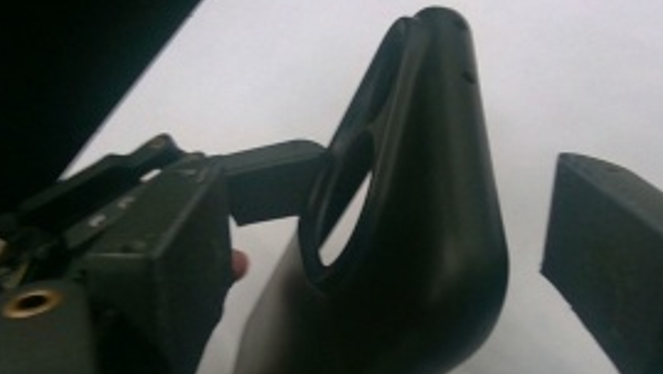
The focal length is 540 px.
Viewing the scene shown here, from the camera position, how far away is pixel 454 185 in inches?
3.15

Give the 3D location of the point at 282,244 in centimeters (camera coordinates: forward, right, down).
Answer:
(29.2, -2.7, 3.2)

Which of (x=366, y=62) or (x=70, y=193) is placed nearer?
(x=70, y=193)

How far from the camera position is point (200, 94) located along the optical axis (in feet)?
1.331

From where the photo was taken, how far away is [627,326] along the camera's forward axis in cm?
7.7

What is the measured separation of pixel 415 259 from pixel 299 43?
0.303 metres

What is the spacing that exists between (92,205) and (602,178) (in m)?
0.151

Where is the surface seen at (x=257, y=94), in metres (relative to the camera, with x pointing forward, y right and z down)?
(0.366, -0.049, -0.062)

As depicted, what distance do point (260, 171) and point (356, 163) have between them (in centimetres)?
3.6

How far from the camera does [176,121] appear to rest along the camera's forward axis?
0.408 m

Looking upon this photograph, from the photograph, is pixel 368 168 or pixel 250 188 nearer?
pixel 368 168

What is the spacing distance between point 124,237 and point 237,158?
91 millimetres

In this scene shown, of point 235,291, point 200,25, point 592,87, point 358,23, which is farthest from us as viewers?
point 200,25

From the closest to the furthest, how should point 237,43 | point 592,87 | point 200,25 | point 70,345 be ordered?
point 70,345
point 592,87
point 237,43
point 200,25

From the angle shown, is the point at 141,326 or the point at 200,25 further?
the point at 200,25

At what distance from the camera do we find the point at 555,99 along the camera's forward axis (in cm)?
23.8

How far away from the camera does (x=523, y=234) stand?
0.218 metres

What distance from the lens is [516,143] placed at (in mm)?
239

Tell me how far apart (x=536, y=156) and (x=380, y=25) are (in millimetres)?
140

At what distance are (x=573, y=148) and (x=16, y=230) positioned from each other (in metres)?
0.209

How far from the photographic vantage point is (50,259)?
16.0 centimetres

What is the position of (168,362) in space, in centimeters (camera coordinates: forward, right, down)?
(7.7, -2.3, 2.5)

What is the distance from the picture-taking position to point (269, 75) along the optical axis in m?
0.367
